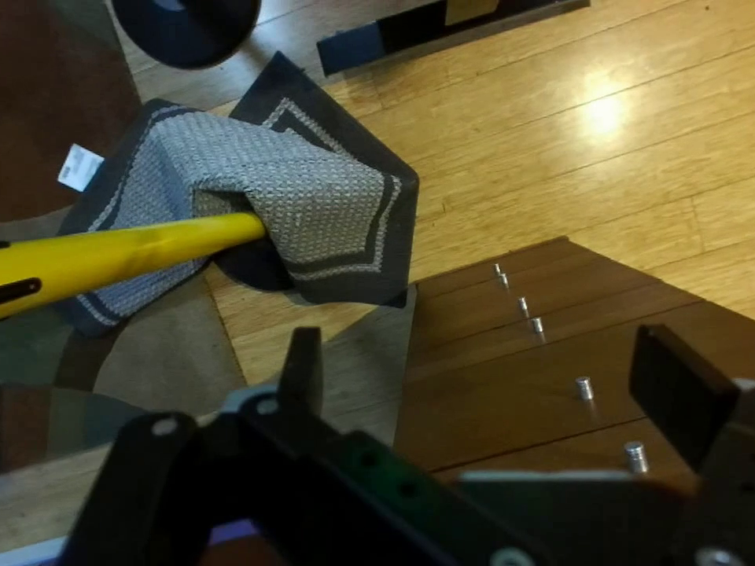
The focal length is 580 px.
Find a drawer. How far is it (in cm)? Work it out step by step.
Position in the image: (656, 297)
Edge pixels: (406, 368), (682, 290)
Size in pixels = √((682 − 406)² + (368 − 290)²) = 287 px
Actual size ≈ 34.0 cm
Depth = focal length × actual size / size in pixels = 580 × 34.0 / 287 = 68.7 cm
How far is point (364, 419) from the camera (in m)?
1.474
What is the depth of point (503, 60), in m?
1.264
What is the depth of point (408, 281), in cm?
138.8
